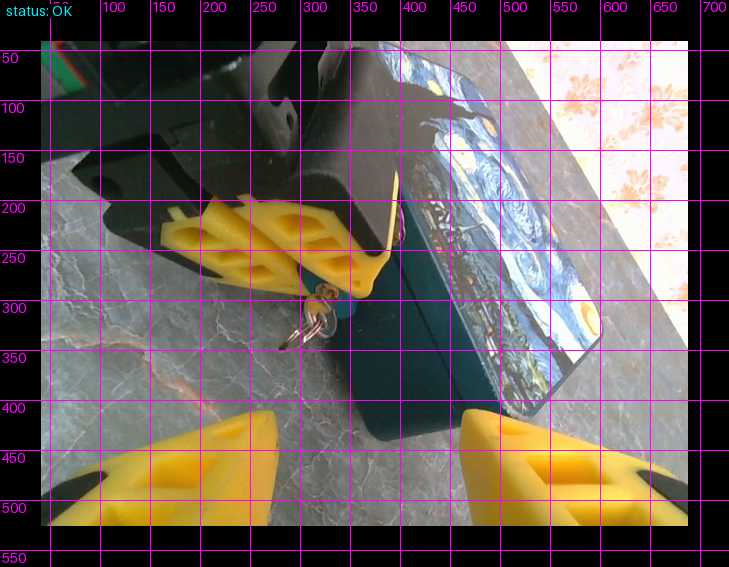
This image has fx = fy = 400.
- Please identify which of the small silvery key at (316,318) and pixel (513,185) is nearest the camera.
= small silvery key at (316,318)
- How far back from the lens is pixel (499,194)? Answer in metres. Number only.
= 0.199
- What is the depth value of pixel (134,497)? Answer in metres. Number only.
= 0.059
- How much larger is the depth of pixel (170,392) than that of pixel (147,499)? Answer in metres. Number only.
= 0.098
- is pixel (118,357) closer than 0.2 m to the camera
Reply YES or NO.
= YES
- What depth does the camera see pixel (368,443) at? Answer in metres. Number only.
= 0.196
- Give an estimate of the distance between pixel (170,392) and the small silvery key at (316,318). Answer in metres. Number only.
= 0.071
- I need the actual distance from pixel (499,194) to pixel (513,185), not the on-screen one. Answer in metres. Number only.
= 0.022
